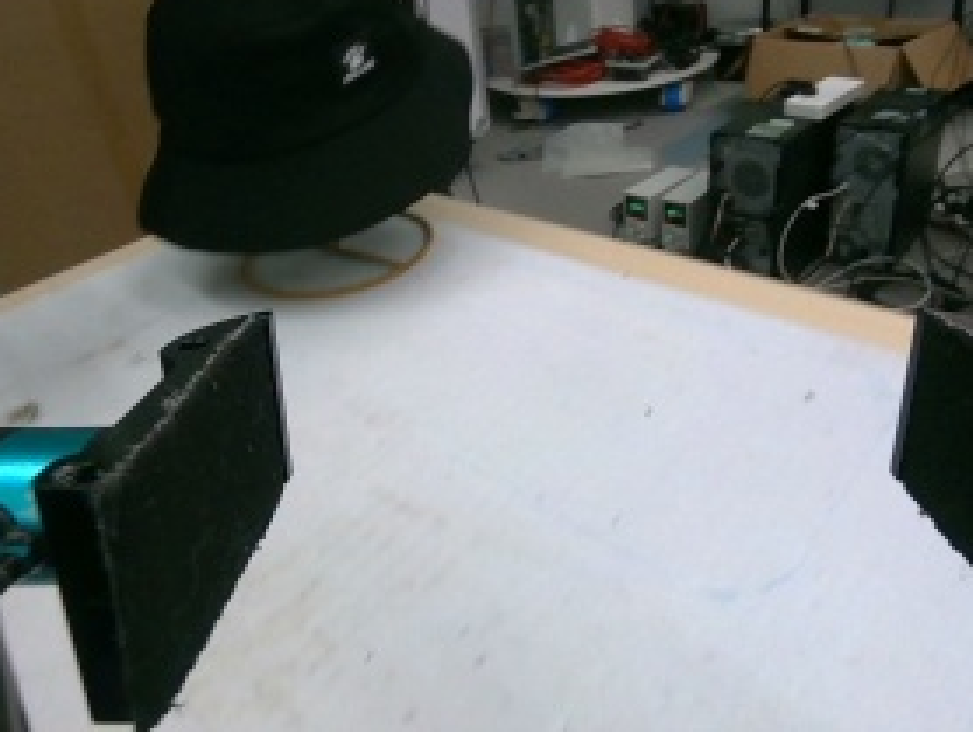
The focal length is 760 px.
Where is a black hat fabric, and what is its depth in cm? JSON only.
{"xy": [313, 85], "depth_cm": 48.9}
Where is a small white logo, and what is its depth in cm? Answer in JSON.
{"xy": [358, 61], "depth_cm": 49.8}
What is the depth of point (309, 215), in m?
0.501
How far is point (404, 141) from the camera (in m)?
0.522
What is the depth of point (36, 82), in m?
1.711
